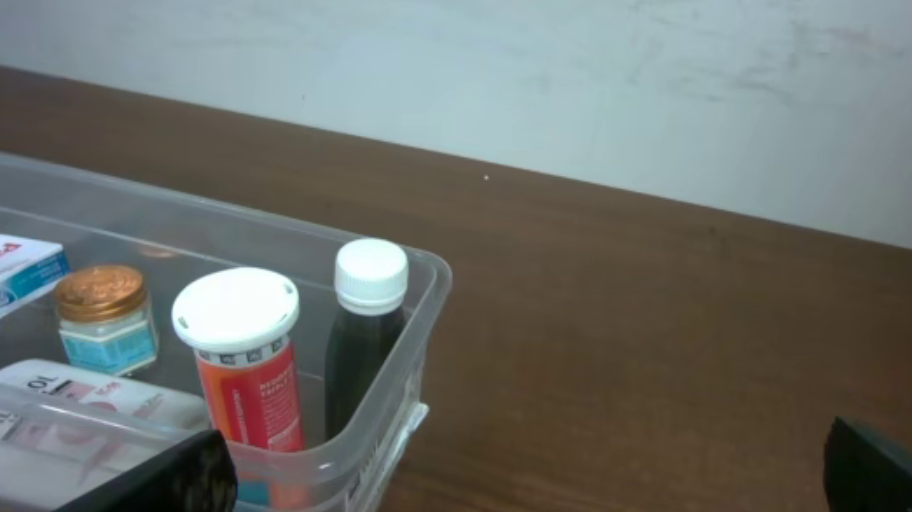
distance gripper fingertips→the container near (x=105, y=322)? Give it in centimeters. Reply in plain English.
Straight-line range from the fingertips to the container near (x=105, y=322): 27.4 centimeters.
